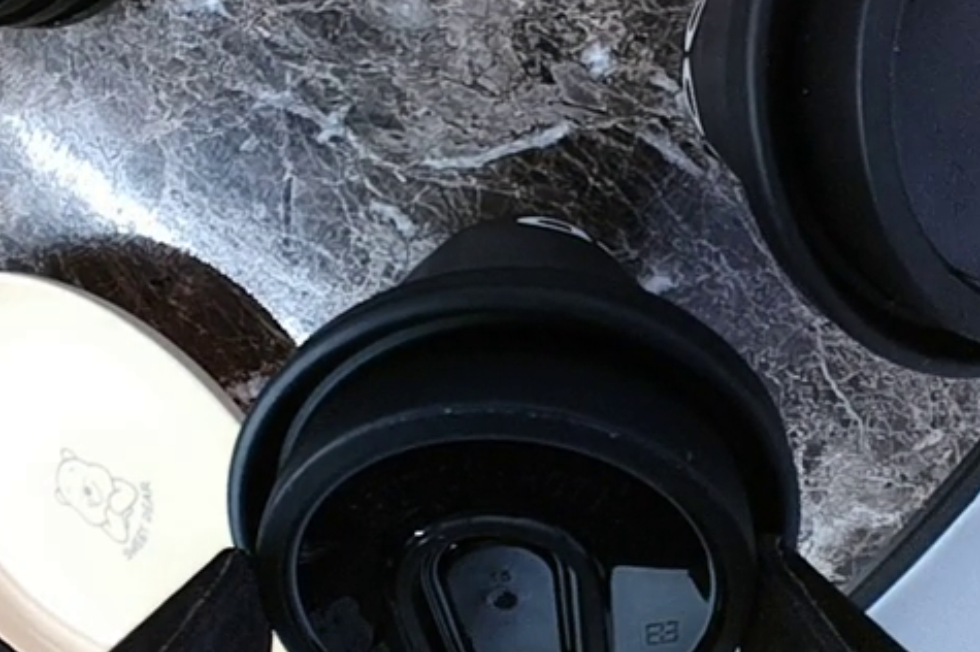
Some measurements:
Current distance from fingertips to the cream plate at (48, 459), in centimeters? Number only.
22.1
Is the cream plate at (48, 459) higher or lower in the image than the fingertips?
higher
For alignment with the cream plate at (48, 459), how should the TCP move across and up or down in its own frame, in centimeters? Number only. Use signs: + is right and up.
(-17.5, -8.8)
